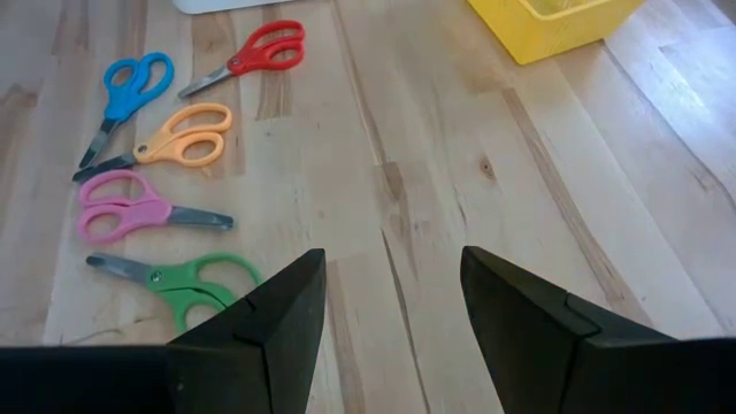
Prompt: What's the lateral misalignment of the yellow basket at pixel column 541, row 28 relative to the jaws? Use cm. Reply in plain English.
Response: Close to 11.5 centimeters right.

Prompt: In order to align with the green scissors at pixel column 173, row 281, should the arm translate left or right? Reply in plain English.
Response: Should be left.

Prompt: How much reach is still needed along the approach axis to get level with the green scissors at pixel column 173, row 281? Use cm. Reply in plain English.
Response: Approx. 10.9 centimeters.

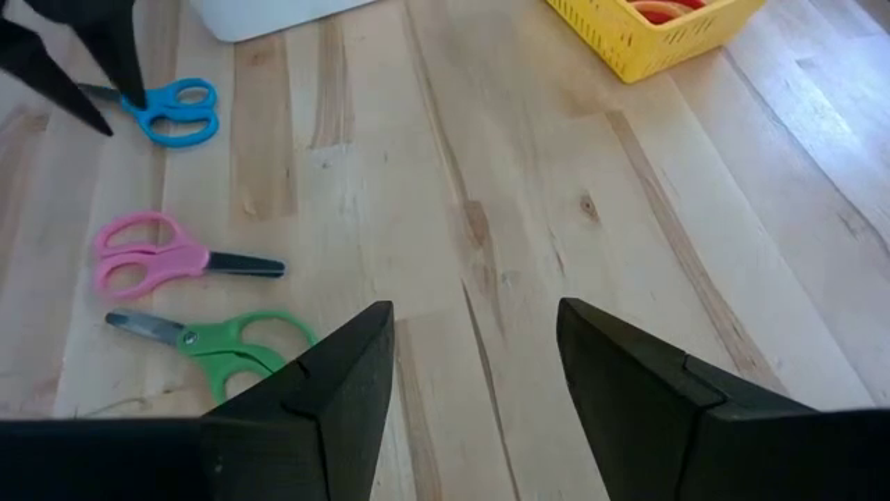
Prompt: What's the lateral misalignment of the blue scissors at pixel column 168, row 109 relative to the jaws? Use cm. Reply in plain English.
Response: Close to 20.4 centimeters left.

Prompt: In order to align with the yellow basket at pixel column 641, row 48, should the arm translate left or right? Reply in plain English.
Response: Should be right.

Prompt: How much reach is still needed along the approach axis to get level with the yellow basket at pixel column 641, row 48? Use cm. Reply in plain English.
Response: Approx. 21.0 centimeters.

